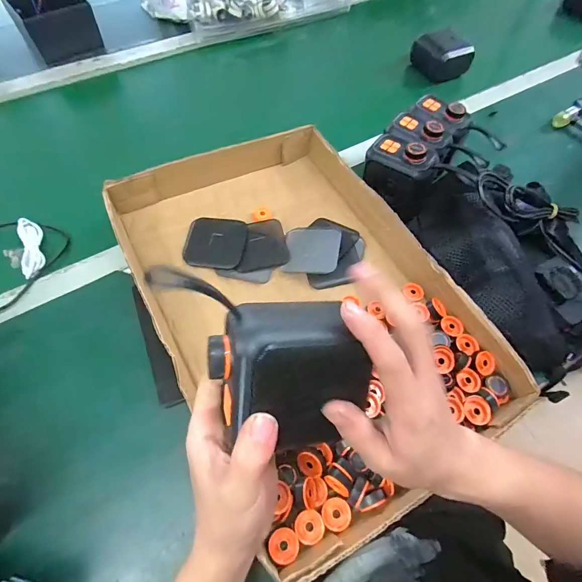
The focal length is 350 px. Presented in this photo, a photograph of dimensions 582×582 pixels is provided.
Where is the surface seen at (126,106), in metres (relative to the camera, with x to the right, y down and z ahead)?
(-0.380, -0.426, 0.816)

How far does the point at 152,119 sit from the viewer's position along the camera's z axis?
85.8cm

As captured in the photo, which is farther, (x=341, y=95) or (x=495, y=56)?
(x=495, y=56)

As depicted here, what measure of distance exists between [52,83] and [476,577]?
3.105ft

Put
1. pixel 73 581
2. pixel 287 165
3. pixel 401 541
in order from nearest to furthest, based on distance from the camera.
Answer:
pixel 73 581 → pixel 401 541 → pixel 287 165

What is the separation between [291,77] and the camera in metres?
0.83

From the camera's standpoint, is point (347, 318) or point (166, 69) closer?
point (347, 318)

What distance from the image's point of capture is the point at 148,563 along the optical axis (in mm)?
332

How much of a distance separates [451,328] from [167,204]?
40.5 centimetres

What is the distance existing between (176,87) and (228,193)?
0.49 meters

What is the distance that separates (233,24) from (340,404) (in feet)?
2.72

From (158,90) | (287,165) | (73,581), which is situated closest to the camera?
(73,581)

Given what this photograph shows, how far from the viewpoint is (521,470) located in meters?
0.28

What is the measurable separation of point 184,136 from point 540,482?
95.8 cm

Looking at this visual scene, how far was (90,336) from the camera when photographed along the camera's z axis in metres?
0.42

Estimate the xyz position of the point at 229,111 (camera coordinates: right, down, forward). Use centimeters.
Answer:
(-15.4, -45.2, 89.2)

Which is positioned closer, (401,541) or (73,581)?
(73,581)

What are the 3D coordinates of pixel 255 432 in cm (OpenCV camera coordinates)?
(-2.0, 7.8, 19.5)

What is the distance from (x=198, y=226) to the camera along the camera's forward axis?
461mm

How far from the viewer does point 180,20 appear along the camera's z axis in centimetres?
73.0

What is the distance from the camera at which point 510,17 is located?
4.034 ft

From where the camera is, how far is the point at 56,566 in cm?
30.8

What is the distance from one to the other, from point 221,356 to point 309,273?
256 millimetres
